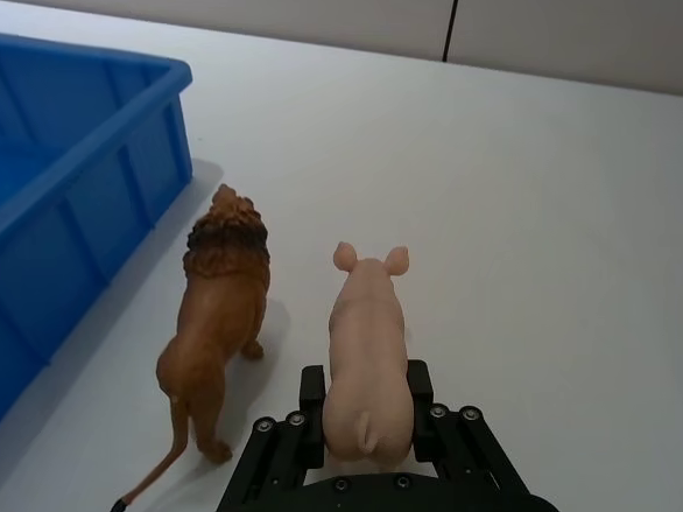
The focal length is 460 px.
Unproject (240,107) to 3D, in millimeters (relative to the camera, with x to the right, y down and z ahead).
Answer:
(-85, -125, 389)

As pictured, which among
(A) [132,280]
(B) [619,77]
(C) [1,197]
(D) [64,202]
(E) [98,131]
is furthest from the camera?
(B) [619,77]

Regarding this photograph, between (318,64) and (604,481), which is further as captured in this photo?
(318,64)

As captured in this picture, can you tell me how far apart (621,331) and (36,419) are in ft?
0.914

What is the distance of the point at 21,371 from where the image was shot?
0.191 m

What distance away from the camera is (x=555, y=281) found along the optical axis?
0.263 metres

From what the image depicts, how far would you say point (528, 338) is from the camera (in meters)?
0.232

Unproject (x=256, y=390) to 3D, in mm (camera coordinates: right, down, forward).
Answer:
(-37, 60, 204)

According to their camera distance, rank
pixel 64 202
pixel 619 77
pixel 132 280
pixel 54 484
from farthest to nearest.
pixel 619 77 → pixel 132 280 → pixel 64 202 → pixel 54 484

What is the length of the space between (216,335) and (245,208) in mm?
50

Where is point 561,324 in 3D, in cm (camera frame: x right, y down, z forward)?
(11.7, 3.7, 23.9)

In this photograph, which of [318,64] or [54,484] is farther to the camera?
[318,64]

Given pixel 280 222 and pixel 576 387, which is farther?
pixel 280 222

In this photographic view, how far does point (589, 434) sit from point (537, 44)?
398mm

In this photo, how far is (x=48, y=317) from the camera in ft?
0.654

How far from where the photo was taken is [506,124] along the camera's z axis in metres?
0.392

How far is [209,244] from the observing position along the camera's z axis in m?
0.176

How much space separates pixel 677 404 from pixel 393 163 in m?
0.226

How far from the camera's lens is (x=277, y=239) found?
278 mm

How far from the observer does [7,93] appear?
299 millimetres

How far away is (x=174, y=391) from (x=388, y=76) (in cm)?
37.7

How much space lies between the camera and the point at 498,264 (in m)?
0.271

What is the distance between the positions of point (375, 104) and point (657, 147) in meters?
0.241
